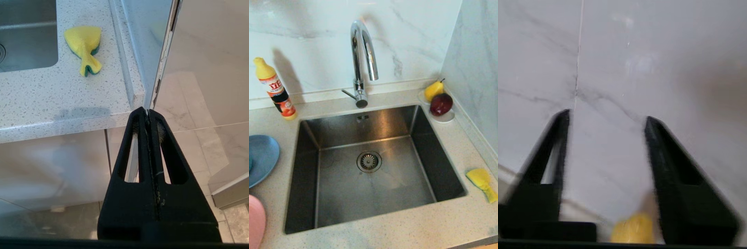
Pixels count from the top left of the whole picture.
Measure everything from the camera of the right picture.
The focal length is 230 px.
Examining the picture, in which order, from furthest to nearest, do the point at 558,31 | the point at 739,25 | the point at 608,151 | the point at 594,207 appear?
the point at 594,207 → the point at 608,151 → the point at 558,31 → the point at 739,25

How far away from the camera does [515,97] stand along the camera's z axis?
1.160 feet

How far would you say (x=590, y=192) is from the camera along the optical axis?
43.5 cm

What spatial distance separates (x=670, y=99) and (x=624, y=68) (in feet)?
0.209

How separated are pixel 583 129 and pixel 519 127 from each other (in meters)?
0.139

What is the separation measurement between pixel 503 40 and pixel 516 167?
11.55 inches

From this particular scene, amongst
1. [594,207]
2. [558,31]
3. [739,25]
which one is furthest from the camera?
[594,207]

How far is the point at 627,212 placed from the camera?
0.428m

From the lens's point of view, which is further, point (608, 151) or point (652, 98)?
point (608, 151)

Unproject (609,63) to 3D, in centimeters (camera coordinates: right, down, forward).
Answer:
(-1.6, -7.2, 26.9)

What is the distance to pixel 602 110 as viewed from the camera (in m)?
0.313

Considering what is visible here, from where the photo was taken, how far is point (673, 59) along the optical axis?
0.245m

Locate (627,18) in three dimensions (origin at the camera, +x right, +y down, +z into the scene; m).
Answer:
(0.004, -0.109, 0.236)

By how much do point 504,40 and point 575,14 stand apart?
0.124 meters

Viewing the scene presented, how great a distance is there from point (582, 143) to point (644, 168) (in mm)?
104

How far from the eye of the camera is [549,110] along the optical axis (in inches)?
13.68

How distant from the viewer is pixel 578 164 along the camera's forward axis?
1.311ft

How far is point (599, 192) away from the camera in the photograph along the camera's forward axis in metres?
0.426

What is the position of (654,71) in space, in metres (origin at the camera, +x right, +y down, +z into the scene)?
(0.034, -0.058, 0.258)

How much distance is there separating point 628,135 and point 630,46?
0.408 feet

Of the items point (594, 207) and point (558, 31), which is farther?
point (594, 207)

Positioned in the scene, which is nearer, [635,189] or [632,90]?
[632,90]

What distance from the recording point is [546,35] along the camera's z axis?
0.274 m
